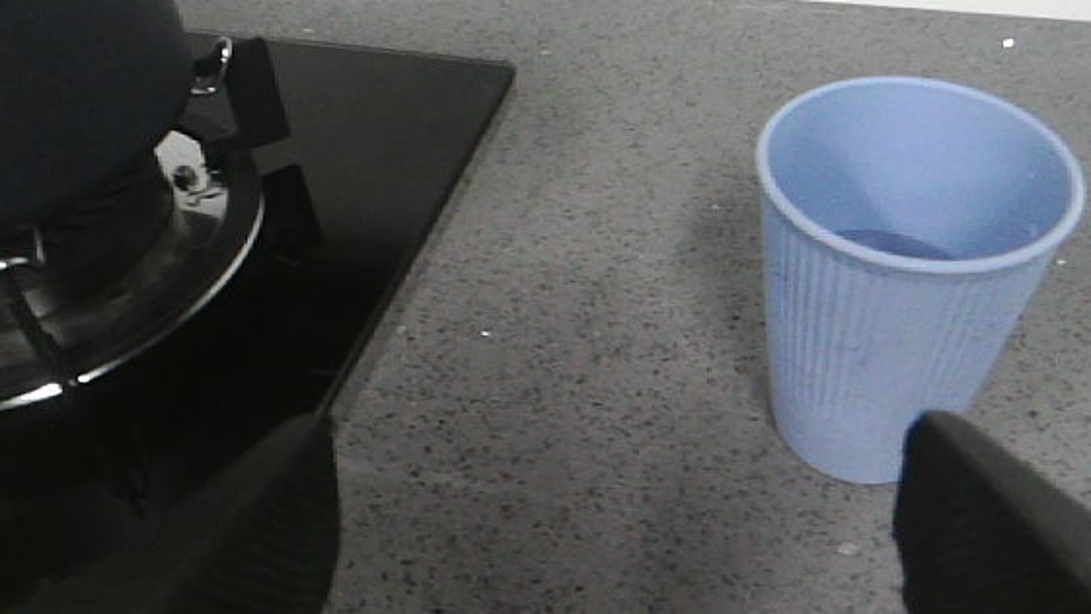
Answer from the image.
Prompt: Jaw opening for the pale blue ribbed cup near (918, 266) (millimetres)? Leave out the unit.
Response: 76

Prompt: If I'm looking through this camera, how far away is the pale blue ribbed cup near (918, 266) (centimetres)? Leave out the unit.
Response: 22.2

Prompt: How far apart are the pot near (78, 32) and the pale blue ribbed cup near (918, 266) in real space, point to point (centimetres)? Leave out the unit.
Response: 24.4

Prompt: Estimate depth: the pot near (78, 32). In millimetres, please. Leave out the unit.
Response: 280

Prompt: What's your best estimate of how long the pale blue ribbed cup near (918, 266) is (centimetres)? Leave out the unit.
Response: 11.9

